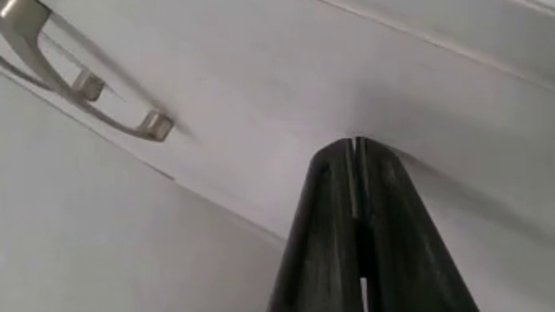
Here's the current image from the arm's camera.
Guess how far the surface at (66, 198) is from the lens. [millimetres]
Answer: around 1071 millimetres
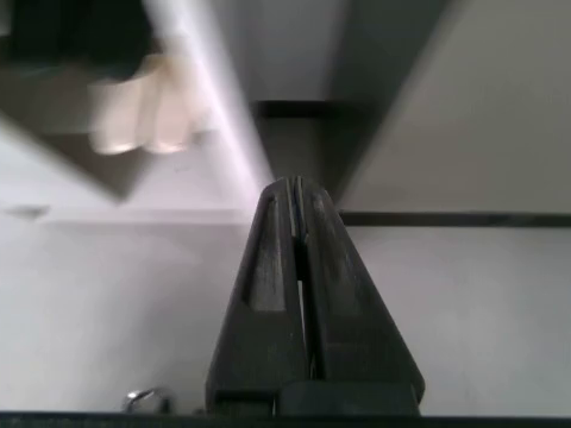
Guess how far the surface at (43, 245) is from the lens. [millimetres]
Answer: around 997 millimetres
